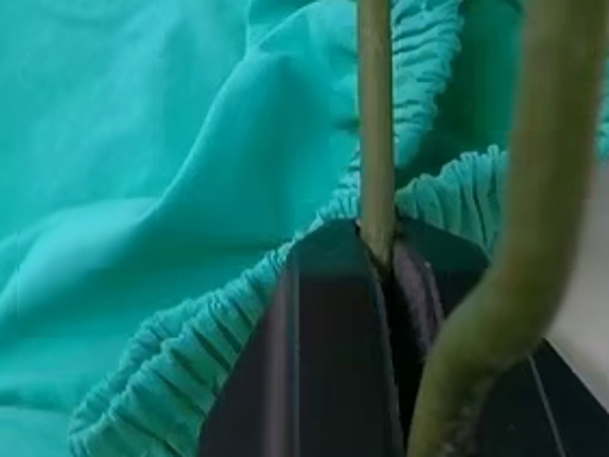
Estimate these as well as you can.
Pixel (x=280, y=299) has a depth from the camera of 7.4 centimetres.
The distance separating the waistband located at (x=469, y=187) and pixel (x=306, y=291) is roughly 3.2 centimetres.
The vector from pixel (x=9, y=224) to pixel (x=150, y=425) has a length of 7.0 centimetres.
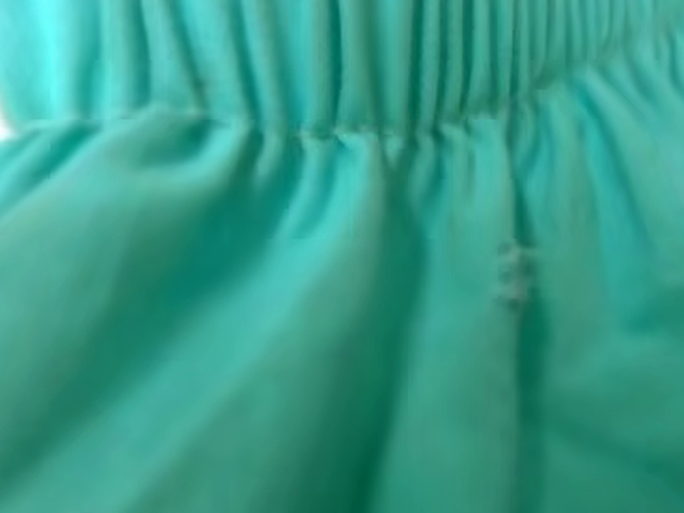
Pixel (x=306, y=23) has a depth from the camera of 7.6 centimetres.
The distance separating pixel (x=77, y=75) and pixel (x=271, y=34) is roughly 2.1 centimetres.
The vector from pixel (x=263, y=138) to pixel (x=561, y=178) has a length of 3.2 centimetres.
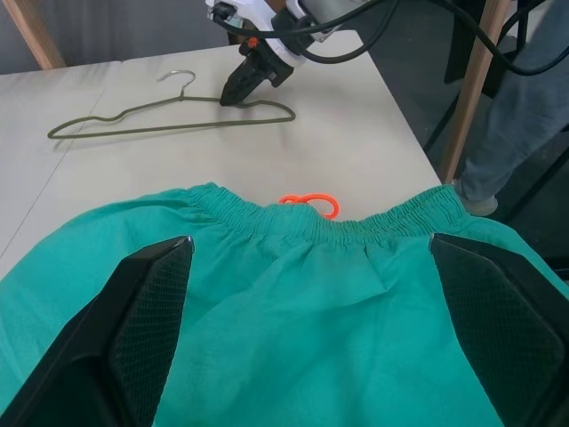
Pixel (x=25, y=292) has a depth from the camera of 23.8 centimetres.
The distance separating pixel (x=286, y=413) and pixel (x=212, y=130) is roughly 30.3 centimetres.
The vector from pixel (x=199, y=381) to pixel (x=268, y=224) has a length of 11.2 centimetres.
